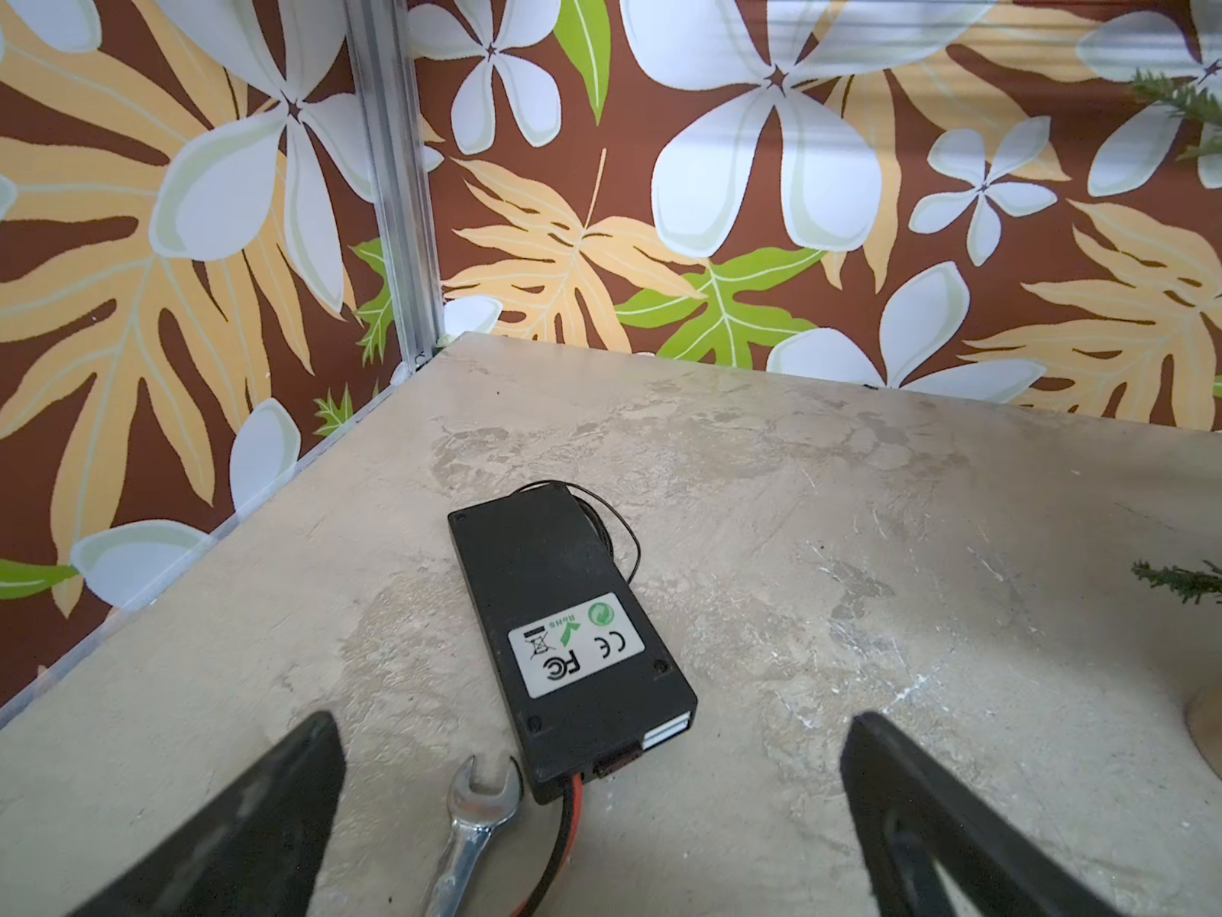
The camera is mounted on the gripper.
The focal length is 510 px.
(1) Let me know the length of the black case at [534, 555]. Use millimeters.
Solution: 141 millimeters.
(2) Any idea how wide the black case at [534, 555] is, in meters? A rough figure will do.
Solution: 0.07 meters.
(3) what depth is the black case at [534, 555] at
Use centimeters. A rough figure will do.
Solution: 25 centimeters.
